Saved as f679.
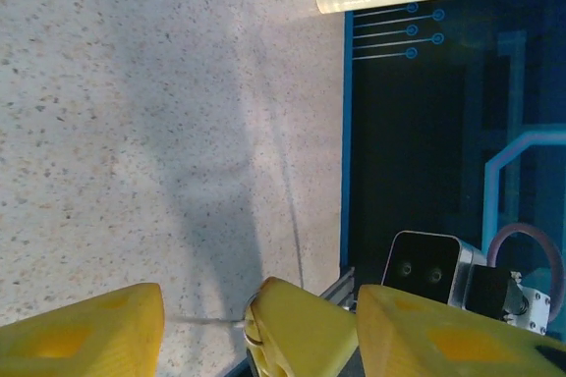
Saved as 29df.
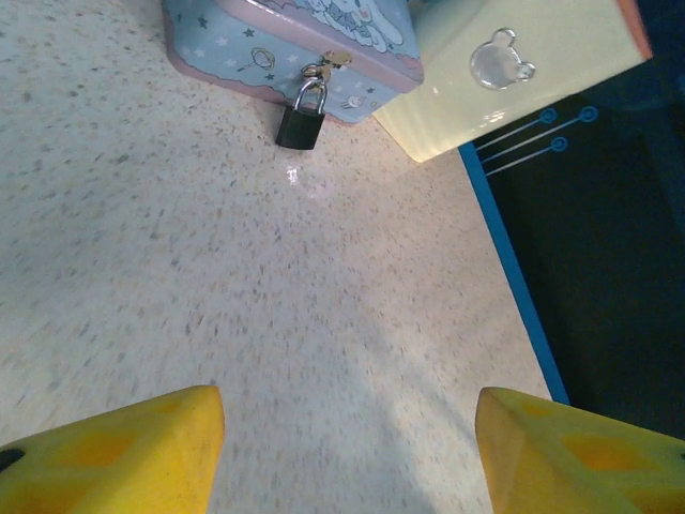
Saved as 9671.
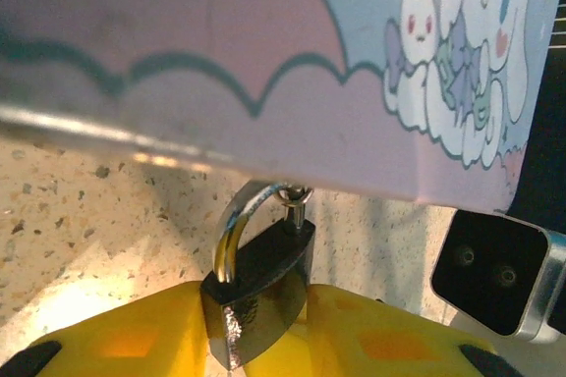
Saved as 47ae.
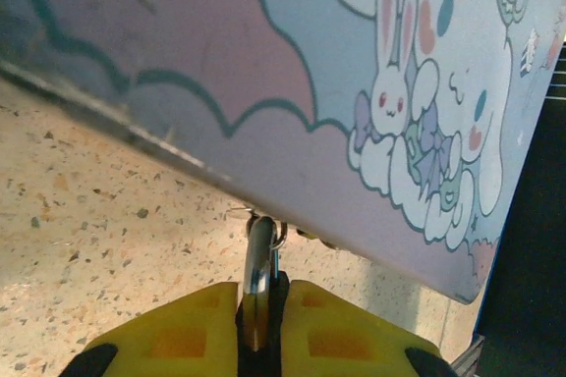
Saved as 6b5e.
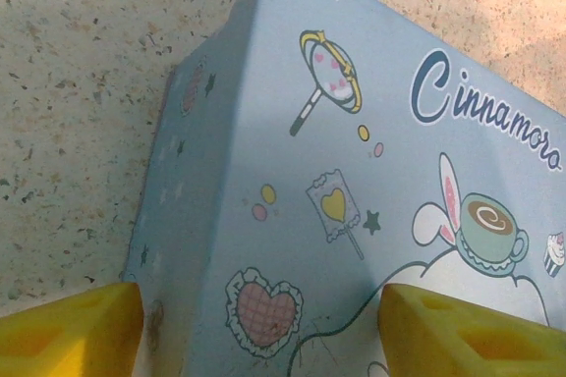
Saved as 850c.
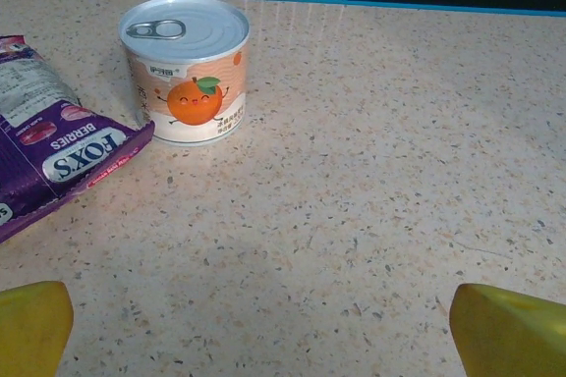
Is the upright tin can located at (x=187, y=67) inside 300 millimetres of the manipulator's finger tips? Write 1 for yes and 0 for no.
1
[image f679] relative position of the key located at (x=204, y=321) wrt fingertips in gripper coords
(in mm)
Relative to the jaws and in their own frame, the key located at (x=204, y=321) is 45 millimetres left, 192 millimetres down and 158 millimetres forward.
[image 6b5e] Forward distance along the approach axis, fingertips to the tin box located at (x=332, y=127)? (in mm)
Only counting the approach direction, the tin box located at (x=332, y=127) is forward of the fingertip plane by 19 millimetres.
